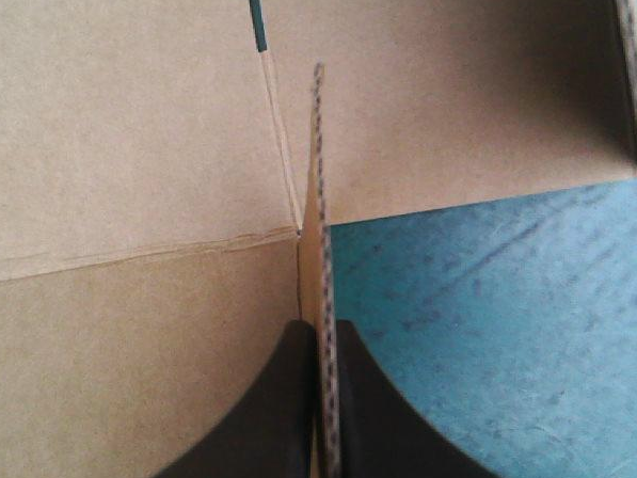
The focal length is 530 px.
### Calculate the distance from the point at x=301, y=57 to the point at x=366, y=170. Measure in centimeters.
Around 4.3 centimeters.

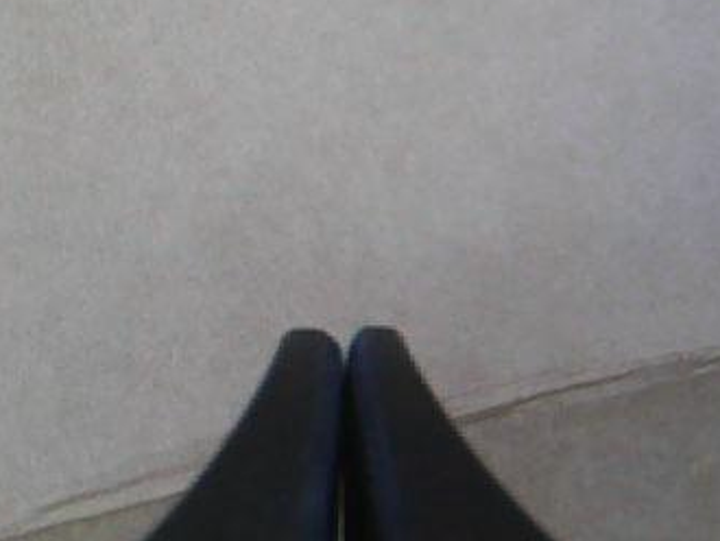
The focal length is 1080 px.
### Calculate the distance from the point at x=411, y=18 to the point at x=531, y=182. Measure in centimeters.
Around 3.6 centimeters.

